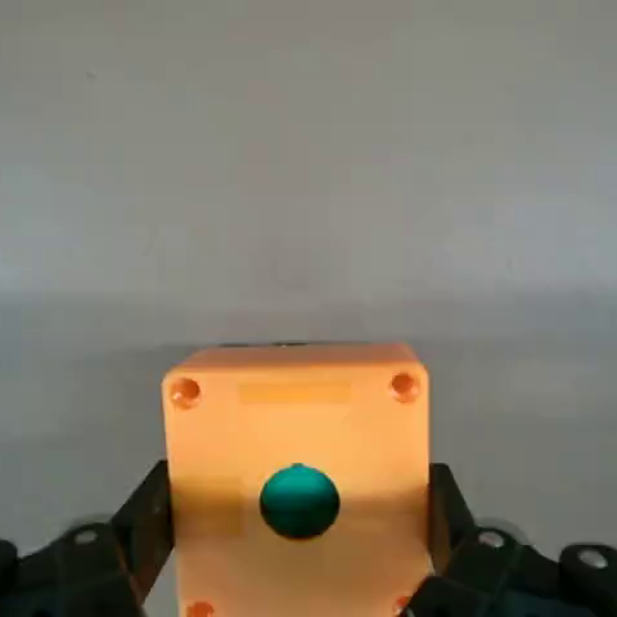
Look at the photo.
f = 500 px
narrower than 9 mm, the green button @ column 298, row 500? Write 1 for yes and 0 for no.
0
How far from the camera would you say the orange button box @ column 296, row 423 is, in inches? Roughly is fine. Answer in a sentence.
In camera coordinates, the orange button box @ column 296, row 423 has a depth of 5 in.
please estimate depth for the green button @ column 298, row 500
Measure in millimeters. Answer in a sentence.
The camera sees the green button @ column 298, row 500 at a depth of 140 mm.
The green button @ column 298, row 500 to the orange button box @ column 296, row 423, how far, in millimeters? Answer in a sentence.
The distance separating the green button @ column 298, row 500 and the orange button box @ column 296, row 423 is roughly 23 mm.
